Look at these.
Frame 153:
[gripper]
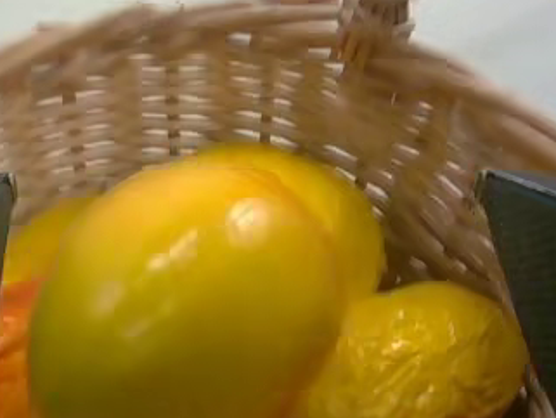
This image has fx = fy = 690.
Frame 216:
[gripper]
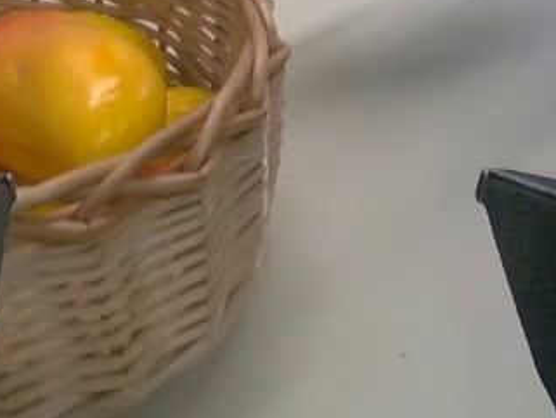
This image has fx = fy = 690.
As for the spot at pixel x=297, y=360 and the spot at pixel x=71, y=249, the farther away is the spot at pixel x=297, y=360.
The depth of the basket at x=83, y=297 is 176 millimeters.
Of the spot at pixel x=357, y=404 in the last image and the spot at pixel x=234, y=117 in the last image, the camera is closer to the spot at pixel x=234, y=117 in the last image.
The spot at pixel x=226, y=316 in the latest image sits 226 millimeters from the camera.
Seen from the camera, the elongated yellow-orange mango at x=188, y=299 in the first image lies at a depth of 108 millimeters.
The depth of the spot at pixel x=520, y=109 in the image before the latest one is 179 millimeters.
